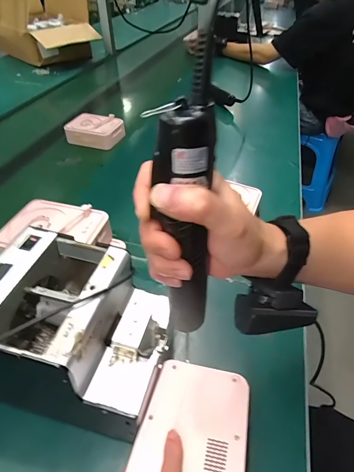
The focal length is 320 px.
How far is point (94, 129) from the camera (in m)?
0.793
